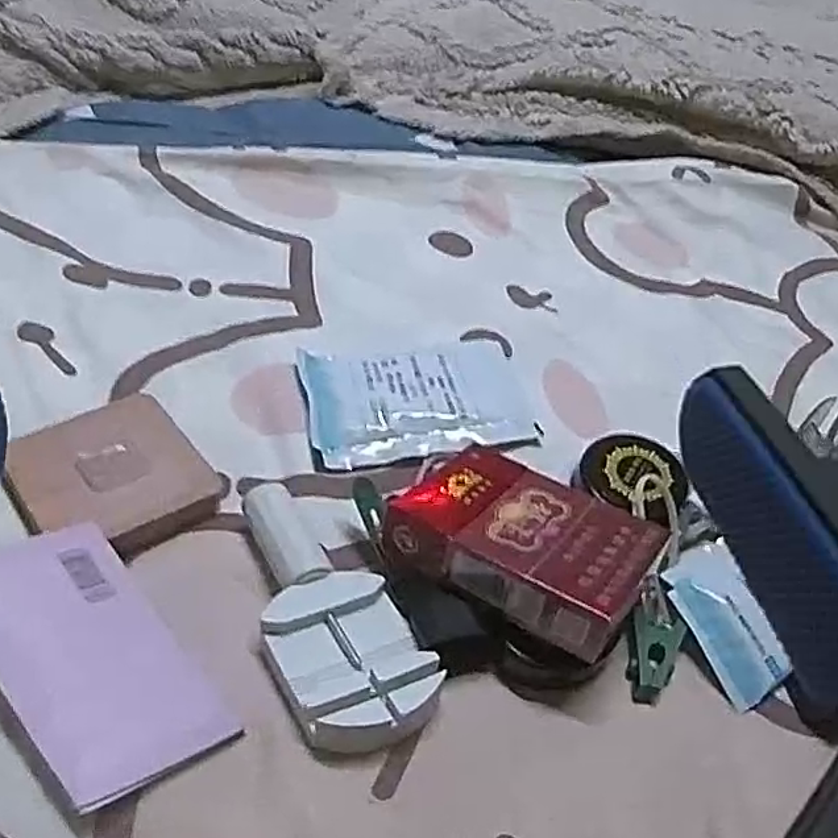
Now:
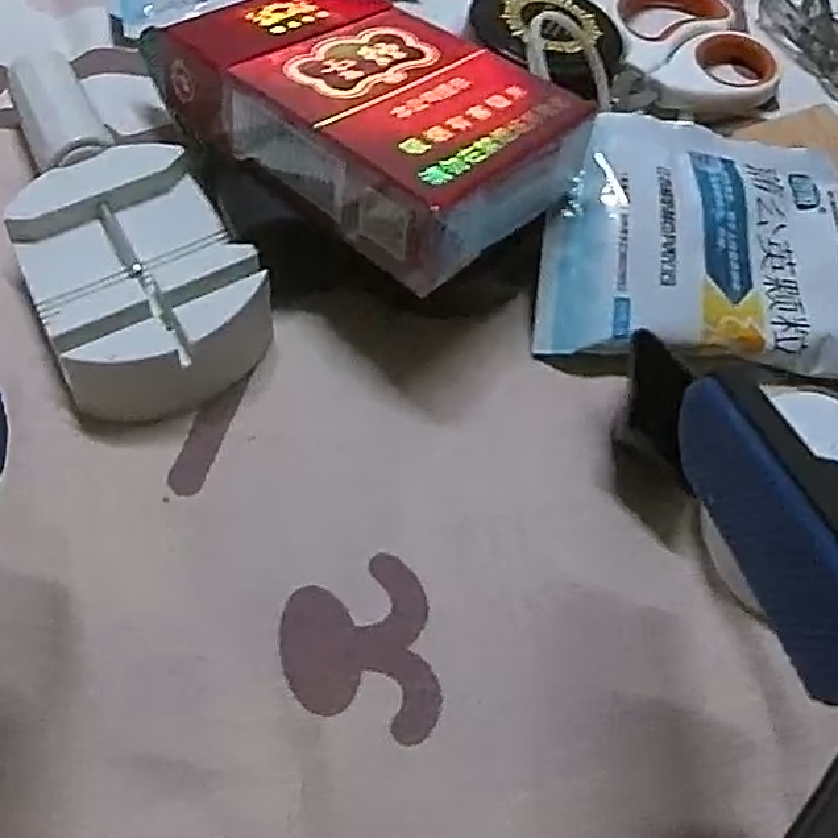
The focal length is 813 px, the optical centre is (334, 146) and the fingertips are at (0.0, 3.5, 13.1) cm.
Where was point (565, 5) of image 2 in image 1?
[650, 457]
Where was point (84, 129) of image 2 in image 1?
[311, 554]
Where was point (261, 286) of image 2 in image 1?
[442, 679]
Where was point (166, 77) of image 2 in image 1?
[377, 527]
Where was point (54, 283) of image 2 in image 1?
[299, 667]
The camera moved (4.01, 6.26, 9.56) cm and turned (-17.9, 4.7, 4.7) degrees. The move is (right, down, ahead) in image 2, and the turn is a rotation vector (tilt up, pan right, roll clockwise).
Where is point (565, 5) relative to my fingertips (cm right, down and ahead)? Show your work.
Same point in image 1: (650, 457)
Lens distortion: too large to triangulate
Depth by eye ≈ 24.5 cm
Right of the camera ≈ 7.2 cm
Down from the camera ≈ -4.4 cm
Offset = (right, down, depth) − fingertips = (7.2, -4.4, 24.5) − (0.0, 3.5, 13.1) = (7.2, -7.9, 11.4) cm
Between the fingers? no
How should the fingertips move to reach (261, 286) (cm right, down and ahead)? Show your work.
Same point in image 1: (442, 679)
Lens distortion: too large to triangulate
Depth by eye ≈ 16.2 cm
Right of the camera = (x − centre x) × depth / focal length = (261 − 334) × 16.2 / 813 = -1.5 cm
Down from the camera = (y − centre y) × depth / focal length = (286 − 146) × 16.2 / 813 = 2.8 cm
Offset = (right, down, depth) − fingertips = (-1.5, 2.8, 16.2) − (0.0, 3.5, 13.1) = (-1.5, -0.7, 3.1) cm
Between the fingers? no
